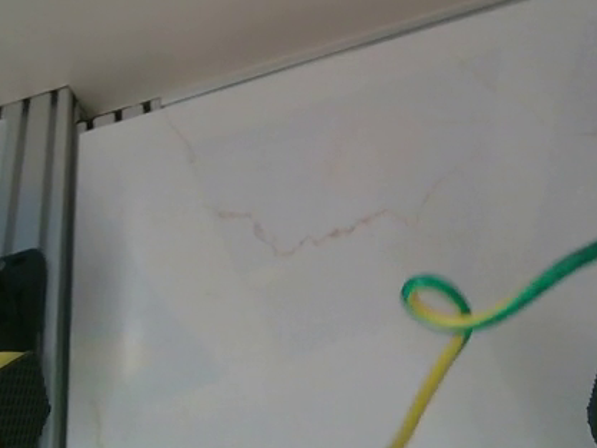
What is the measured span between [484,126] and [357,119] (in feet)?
0.338

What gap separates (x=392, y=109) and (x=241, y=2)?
199 millimetres

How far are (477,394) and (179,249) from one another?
22.6cm

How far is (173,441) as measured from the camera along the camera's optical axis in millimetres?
334

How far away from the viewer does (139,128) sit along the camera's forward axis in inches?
20.21

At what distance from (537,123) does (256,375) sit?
0.281 meters

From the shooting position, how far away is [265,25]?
0.570 meters

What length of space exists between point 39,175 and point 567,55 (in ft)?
1.548

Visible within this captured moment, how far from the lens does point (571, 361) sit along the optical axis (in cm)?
31.7

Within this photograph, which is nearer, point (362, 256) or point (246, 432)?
point (246, 432)

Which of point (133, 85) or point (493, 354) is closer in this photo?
point (493, 354)

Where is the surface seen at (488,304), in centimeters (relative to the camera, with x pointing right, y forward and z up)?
(11.7, 34.7, -4.9)

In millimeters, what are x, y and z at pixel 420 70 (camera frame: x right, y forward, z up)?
(108, 490, 136)

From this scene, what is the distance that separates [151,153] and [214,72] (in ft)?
0.506

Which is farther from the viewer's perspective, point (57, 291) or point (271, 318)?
point (57, 291)

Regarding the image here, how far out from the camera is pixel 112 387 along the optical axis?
14.27 inches

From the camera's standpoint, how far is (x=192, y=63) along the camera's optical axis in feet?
1.915

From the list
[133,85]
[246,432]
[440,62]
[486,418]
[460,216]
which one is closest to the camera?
[486,418]

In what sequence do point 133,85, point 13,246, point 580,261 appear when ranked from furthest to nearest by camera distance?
point 133,85
point 13,246
point 580,261

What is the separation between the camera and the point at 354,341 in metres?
0.350

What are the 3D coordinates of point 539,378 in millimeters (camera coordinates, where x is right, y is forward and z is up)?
(134, 315, -86)

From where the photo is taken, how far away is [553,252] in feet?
1.180

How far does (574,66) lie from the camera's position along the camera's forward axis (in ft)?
1.501
